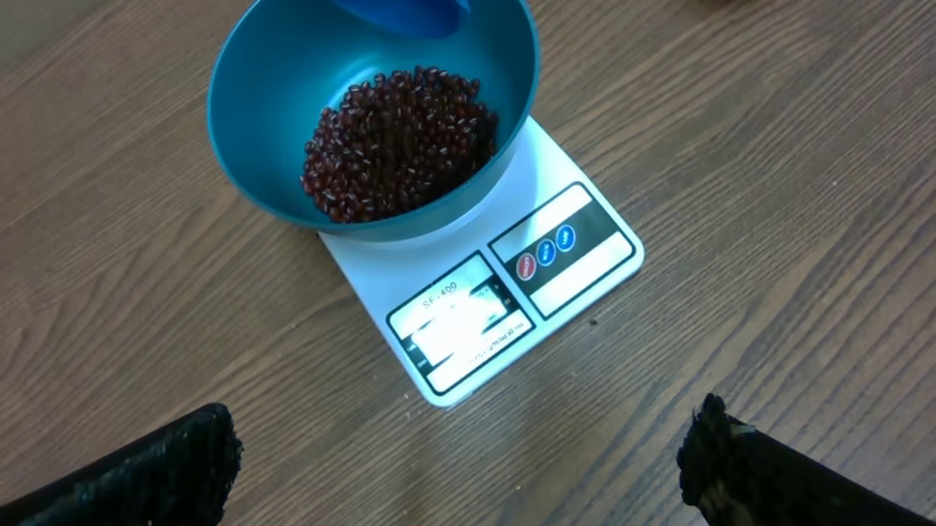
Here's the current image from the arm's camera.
So is the blue bowl at (258, 101) left of the fingers, or right of them? Answer in a sentence. Answer: The answer is left.
The beans at (395, 139): offset from the fingertips, in the hand frame? I need it in mm. Tell me briefly. Answer: Estimate: 42mm to the left, 17mm up and 205mm forward.
Say whether the white scale at (503, 292) is left of the gripper. Yes or no? Answer: no
